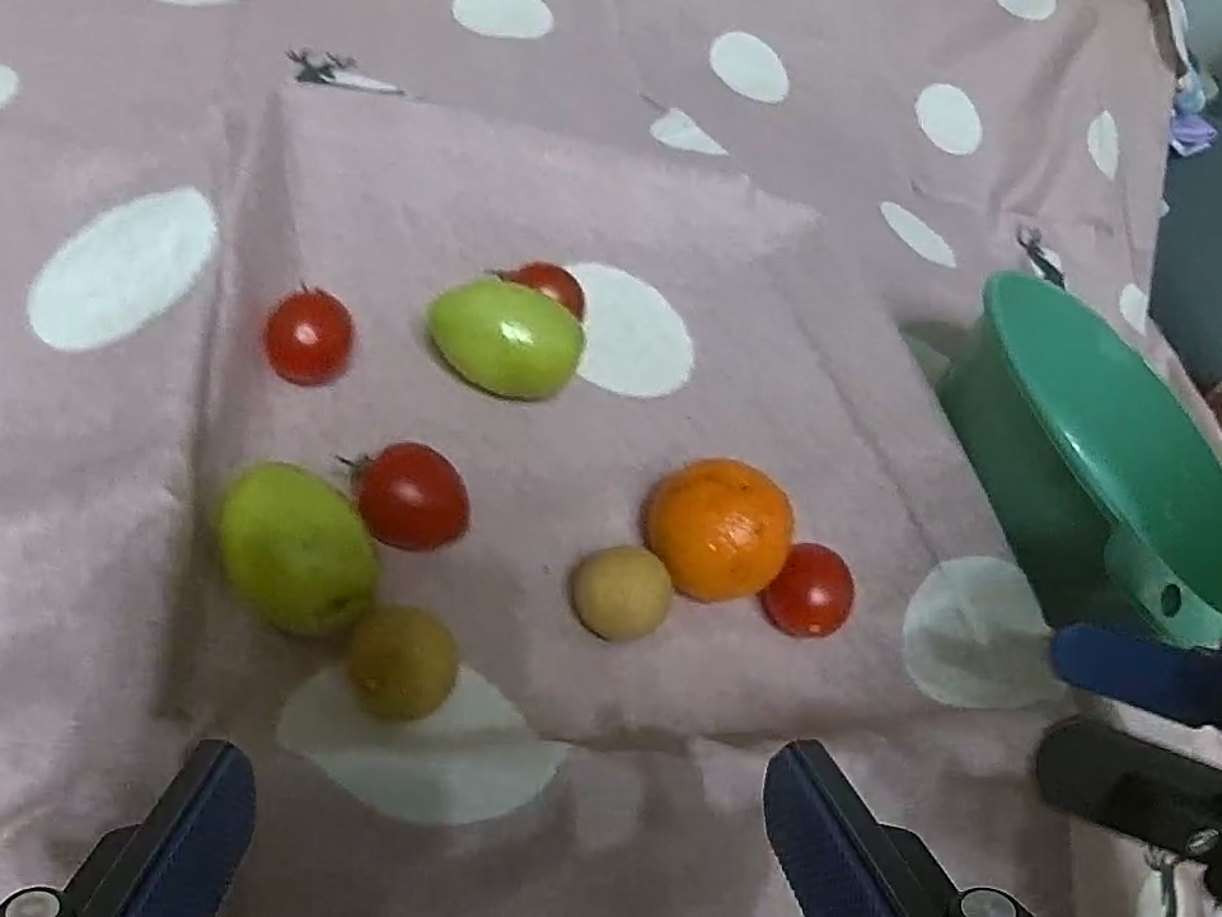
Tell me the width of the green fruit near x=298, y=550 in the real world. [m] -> 0.043m.
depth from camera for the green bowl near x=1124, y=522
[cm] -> 21.1cm.
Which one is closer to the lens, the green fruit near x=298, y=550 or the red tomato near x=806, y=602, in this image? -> The green fruit.
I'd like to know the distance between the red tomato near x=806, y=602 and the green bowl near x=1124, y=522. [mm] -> 126mm.
